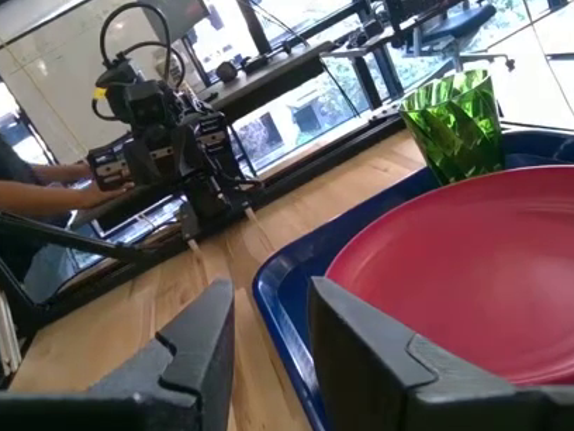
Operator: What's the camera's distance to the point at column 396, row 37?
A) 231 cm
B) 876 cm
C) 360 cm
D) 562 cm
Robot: A)
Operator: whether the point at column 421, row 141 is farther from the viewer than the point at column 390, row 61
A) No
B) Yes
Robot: A)
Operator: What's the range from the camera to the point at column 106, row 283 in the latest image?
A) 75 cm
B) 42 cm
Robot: A)
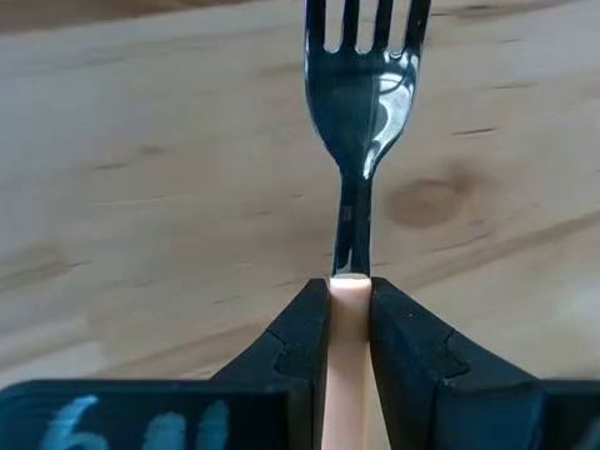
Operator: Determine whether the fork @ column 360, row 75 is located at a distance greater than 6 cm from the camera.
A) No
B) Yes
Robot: B)
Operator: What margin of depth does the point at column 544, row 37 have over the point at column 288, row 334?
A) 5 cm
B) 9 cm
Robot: A)
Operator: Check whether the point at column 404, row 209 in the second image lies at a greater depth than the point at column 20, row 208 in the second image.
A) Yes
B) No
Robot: A)
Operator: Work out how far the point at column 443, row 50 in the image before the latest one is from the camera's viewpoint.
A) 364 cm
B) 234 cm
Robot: A)
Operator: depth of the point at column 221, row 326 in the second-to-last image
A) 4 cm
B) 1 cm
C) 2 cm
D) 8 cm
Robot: D)
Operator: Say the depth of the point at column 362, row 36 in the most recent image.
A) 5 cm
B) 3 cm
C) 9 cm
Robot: C)
